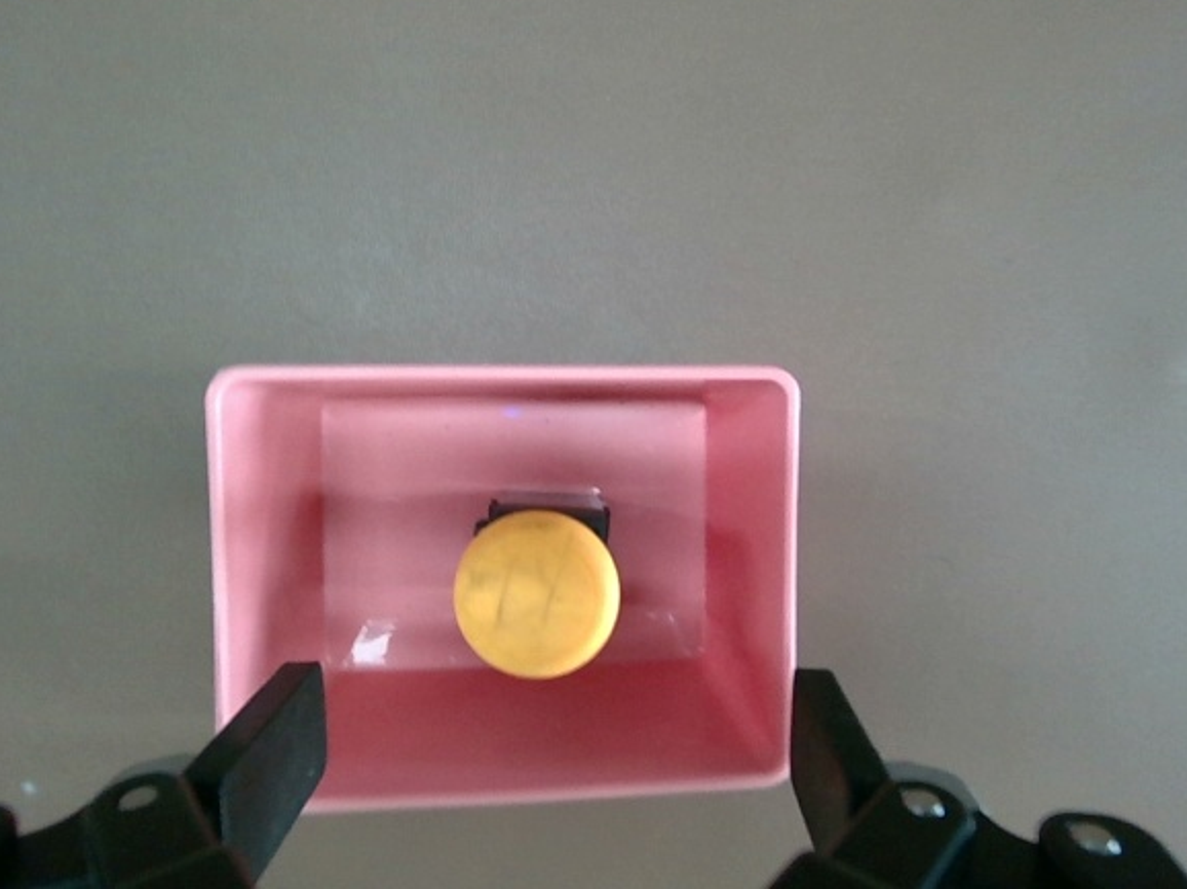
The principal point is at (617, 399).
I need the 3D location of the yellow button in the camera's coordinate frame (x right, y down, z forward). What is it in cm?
(-1.8, 4.4, 18.2)
